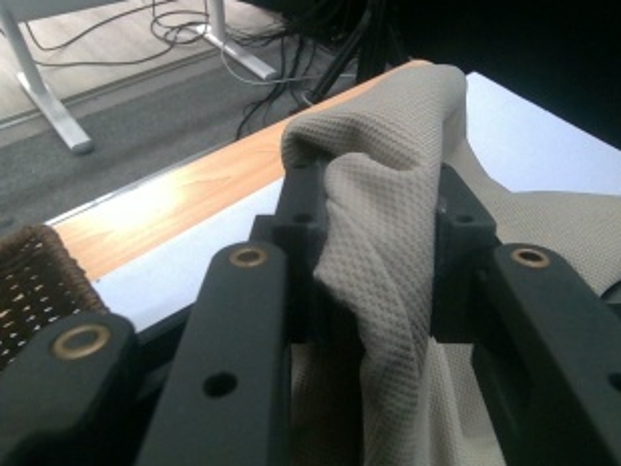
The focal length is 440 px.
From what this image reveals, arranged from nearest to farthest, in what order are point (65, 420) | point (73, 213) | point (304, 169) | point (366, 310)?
point (65, 420), point (366, 310), point (304, 169), point (73, 213)

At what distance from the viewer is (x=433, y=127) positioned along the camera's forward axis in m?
0.101

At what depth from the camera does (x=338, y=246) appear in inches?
3.39

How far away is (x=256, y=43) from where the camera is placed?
2.097m

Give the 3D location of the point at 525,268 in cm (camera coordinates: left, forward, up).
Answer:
(-3.7, 7.3, -0.6)

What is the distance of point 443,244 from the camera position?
8.6 cm

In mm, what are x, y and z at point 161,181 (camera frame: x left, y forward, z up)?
(163, 493, 57)

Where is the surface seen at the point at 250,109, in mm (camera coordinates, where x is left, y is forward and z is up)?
(234, 1738, 487)

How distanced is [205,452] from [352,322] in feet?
0.148

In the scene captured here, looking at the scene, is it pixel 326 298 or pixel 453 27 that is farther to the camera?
pixel 453 27

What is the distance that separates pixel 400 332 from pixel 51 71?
83.57 inches

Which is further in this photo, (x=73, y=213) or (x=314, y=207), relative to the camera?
(x=73, y=213)

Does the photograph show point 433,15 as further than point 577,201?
Yes

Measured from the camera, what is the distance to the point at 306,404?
95mm

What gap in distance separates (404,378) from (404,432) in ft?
0.043

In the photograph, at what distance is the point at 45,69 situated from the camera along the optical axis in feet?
5.922

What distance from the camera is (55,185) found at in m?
1.386

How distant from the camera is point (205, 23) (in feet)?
7.036

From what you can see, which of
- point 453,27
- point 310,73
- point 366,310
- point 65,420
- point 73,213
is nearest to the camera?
point 65,420

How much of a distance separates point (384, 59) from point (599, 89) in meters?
0.846

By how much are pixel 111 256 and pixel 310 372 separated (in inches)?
14.71

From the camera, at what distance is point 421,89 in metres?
0.110

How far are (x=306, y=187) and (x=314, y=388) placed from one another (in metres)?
0.044
